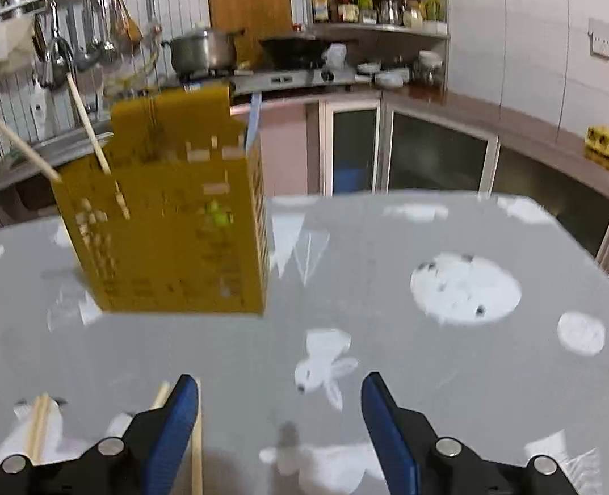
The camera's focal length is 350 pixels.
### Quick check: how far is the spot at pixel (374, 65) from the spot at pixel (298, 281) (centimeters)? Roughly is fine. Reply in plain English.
The spot at pixel (374, 65) and the spot at pixel (298, 281) are 182 centimetres apart.

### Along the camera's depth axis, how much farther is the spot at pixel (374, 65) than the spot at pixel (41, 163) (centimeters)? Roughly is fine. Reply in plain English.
The offset in depth of the spot at pixel (374, 65) relative to the spot at pixel (41, 163) is 155 centimetres.

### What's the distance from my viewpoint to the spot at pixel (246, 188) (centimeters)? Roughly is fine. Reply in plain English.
The z-distance from the camera to the spot at pixel (246, 188) is 22 centimetres.

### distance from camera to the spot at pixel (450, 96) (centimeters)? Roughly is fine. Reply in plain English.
The camera is separated from the spot at pixel (450, 96) by 140 centimetres.

